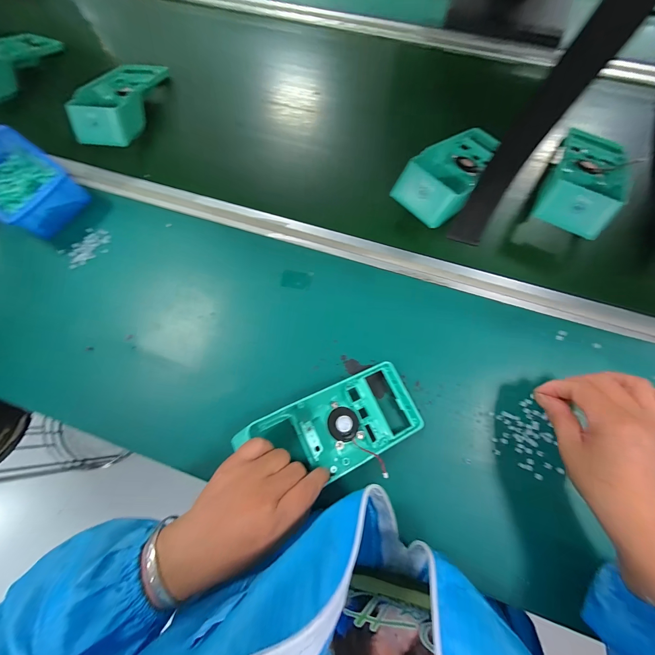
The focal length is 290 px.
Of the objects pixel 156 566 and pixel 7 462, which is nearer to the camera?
pixel 156 566

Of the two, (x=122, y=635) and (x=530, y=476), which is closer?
(x=122, y=635)

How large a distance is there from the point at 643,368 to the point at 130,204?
664 mm

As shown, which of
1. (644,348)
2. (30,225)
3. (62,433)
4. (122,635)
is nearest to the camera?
(122,635)

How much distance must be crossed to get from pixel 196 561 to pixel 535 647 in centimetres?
33.4

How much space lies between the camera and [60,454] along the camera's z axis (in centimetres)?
102.2

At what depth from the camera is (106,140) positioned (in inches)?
17.35

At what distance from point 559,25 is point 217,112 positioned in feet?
2.827

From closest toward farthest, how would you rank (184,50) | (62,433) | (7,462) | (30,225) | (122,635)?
(122,635) → (30,225) → (184,50) → (7,462) → (62,433)

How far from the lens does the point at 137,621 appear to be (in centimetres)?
21.5

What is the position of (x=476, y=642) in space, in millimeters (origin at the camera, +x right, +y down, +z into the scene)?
(87, 183, 170)

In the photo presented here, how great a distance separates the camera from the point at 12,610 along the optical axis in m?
0.223

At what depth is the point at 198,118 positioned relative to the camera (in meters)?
0.907

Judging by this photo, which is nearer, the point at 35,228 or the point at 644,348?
the point at 644,348

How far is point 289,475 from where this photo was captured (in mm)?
254

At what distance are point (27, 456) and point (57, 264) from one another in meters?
0.946

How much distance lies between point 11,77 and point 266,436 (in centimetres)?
79.2

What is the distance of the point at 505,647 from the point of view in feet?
0.550

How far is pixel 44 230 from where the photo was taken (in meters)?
0.386

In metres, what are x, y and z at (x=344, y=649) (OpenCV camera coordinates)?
(0.011, 0.201, 0.183)

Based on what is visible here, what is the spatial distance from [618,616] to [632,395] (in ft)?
0.562

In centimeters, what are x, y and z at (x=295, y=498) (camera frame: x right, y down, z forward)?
(-2.6, 13.8, 23.8)

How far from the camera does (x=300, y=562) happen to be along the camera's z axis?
196 mm
